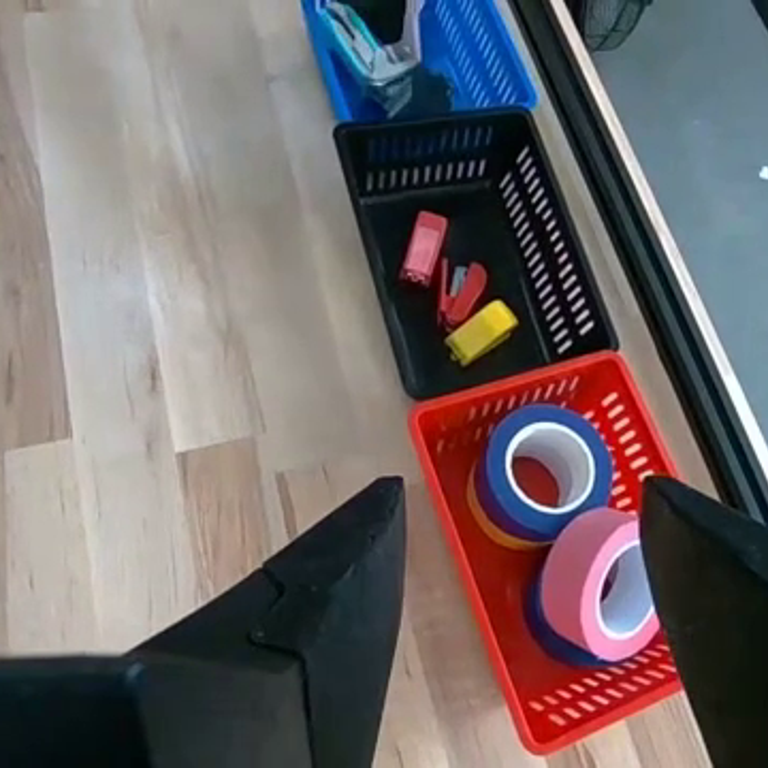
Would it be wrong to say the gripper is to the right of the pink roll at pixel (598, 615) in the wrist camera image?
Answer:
yes
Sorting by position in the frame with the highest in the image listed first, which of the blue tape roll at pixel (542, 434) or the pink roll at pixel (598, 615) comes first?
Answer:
the blue tape roll
